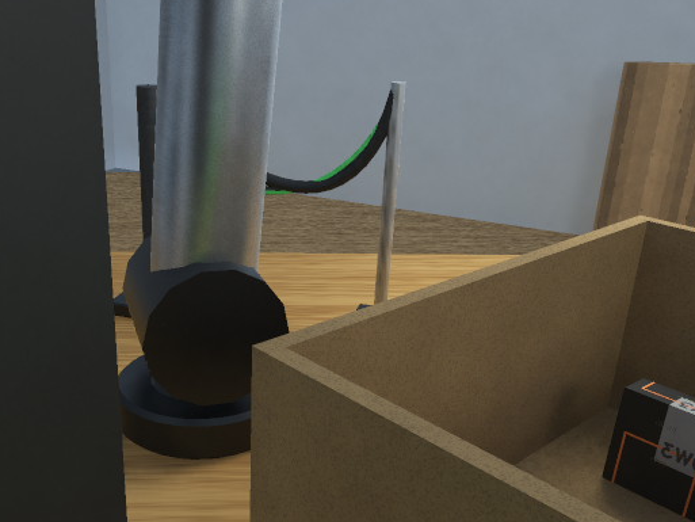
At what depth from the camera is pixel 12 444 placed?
0.903 feet

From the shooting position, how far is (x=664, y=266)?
631 mm

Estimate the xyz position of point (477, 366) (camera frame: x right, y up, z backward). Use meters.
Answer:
(0.084, -0.069, -0.511)

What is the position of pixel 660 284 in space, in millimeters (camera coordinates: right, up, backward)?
(246, -19, -636)

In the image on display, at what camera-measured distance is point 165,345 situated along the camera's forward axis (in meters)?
0.54

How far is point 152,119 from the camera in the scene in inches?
30.41

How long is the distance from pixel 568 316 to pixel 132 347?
1.339 feet

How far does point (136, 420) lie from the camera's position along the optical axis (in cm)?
57.2

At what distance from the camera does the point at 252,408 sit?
0.39 metres

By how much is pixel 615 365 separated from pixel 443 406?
0.799 feet

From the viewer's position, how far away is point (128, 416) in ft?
1.90

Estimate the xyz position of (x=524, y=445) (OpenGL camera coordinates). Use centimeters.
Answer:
(13.4, -14.0, -59.4)

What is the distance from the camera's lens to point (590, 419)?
2.180 ft

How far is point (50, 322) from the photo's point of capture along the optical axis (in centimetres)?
27.2
